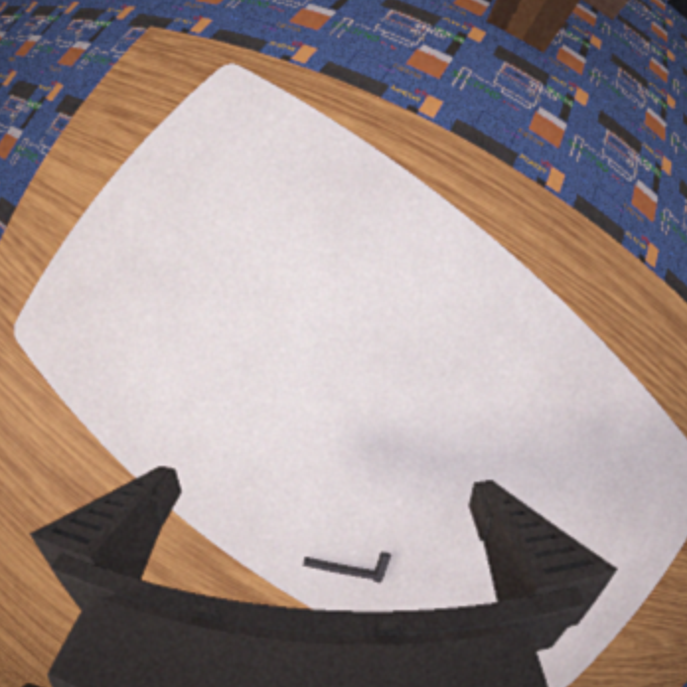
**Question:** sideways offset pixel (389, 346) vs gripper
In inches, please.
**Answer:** Maybe 1.0 inches right.

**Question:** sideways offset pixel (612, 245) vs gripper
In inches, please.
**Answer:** Maybe 6.3 inches right.

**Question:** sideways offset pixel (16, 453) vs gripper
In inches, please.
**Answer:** Maybe 7.6 inches left.

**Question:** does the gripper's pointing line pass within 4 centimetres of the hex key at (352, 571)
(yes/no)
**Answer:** no

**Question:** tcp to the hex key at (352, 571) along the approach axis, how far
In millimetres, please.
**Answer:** 29 millimetres ahead.

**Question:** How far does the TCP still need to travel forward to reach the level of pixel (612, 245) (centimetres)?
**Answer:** Approximately 10.7 centimetres.

